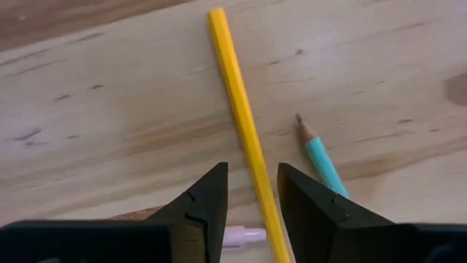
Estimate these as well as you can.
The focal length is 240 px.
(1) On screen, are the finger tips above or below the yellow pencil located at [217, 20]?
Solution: In the photo, the finger tips are below the yellow pencil located at [217, 20].
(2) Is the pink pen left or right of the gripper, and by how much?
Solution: 7 mm left, roughly.
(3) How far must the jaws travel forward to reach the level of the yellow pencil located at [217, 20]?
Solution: 10 mm or so.
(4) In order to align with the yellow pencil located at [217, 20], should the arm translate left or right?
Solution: That's left.
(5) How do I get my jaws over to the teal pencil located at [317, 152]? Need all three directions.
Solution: 29 mm right, 8 mm up and 6 mm forward from the fingertips.
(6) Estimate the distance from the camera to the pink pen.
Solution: 125 mm or so.
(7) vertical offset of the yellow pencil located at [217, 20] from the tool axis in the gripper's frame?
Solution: The up/down move of the end effector in its own frame that lines it up with the yellow pencil located at [217, 20] is 66 mm up.
